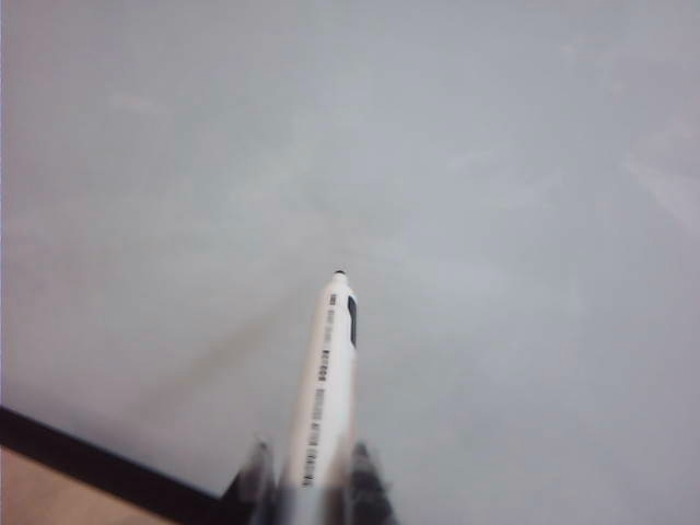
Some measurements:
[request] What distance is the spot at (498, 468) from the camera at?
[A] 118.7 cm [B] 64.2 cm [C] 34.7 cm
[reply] C
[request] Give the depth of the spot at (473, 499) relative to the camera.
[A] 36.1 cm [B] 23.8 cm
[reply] A
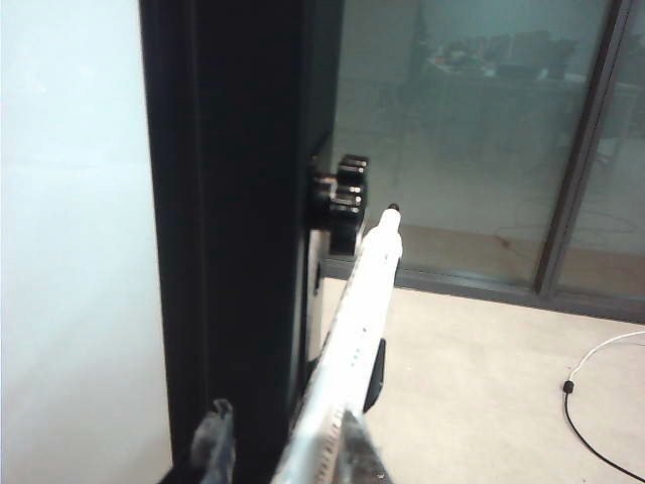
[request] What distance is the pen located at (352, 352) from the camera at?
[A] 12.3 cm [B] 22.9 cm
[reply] A
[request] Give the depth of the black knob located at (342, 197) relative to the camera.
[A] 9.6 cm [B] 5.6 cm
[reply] A
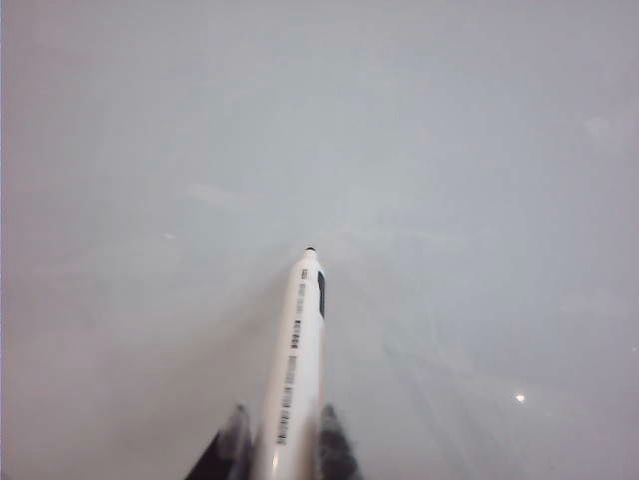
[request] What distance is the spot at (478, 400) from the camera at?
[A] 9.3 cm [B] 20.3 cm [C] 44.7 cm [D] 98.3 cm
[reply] B
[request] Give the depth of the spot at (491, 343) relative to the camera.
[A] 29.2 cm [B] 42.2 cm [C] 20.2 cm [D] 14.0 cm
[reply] C
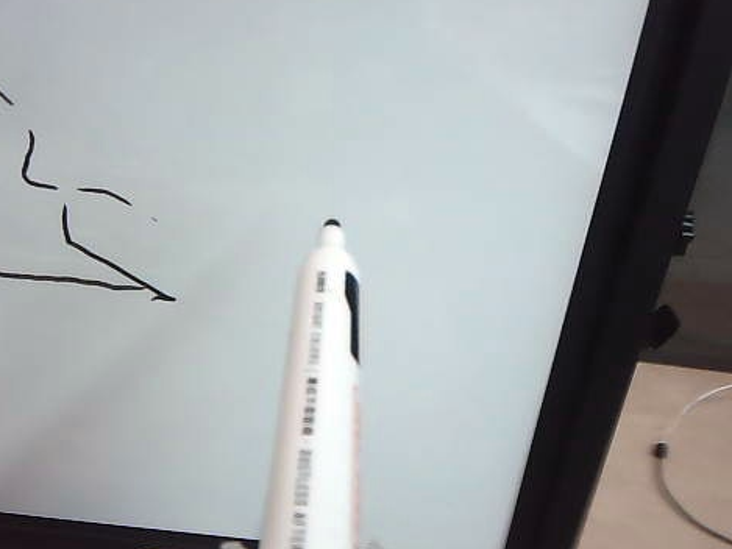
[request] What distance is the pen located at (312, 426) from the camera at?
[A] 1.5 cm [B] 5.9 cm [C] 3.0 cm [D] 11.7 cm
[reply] D
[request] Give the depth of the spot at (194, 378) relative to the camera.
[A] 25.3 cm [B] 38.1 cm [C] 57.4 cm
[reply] B
